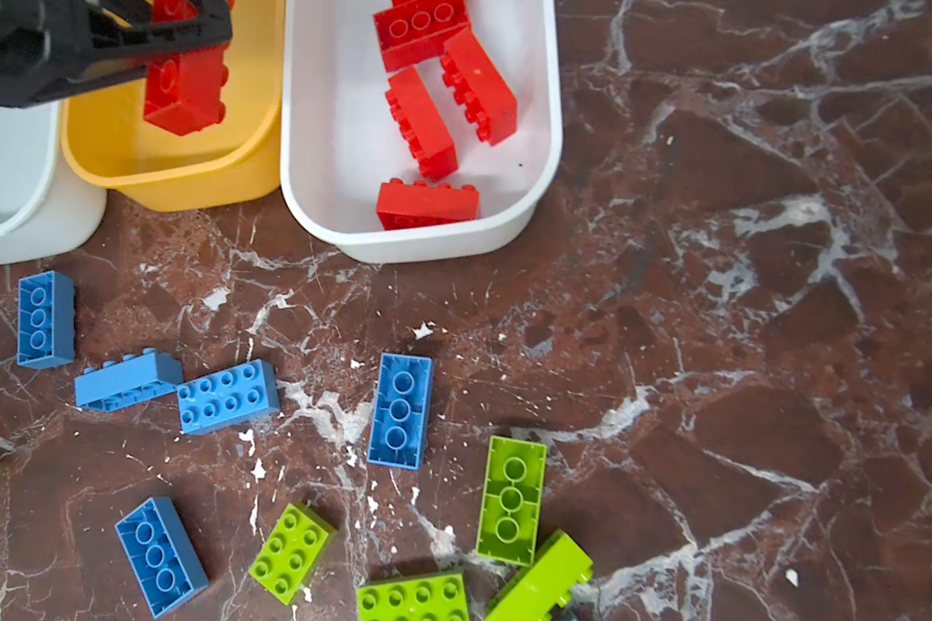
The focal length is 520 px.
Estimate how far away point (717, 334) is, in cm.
31.0
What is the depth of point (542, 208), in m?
0.346
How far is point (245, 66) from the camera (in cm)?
41.2
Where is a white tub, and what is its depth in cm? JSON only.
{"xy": [345, 151], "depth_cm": 38.0}
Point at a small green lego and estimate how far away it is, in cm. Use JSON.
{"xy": [413, 611], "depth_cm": 30.0}
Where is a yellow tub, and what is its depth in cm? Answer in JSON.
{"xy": [212, 167], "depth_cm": 32.9}
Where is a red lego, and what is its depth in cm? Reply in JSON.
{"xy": [413, 109], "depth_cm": 34.2}
